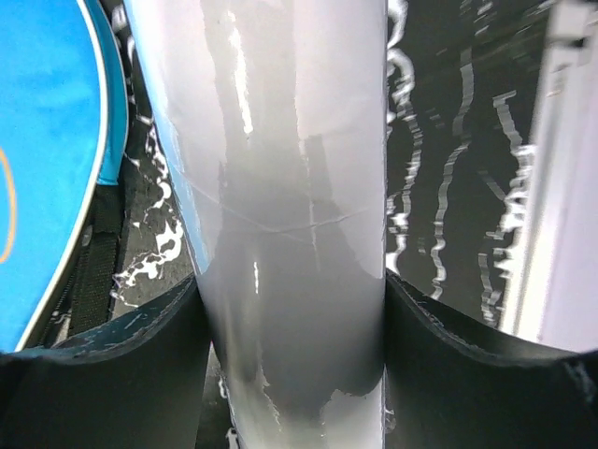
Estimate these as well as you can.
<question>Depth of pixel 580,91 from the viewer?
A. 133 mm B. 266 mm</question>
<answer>B</answer>
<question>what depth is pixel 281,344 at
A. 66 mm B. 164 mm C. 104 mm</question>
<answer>C</answer>
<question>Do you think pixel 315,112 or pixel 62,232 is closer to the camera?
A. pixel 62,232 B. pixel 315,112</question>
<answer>B</answer>
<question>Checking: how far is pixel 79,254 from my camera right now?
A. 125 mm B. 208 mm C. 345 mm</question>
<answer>B</answer>
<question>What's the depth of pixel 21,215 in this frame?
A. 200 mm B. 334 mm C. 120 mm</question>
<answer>A</answer>
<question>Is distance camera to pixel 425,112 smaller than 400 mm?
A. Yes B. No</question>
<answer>A</answer>
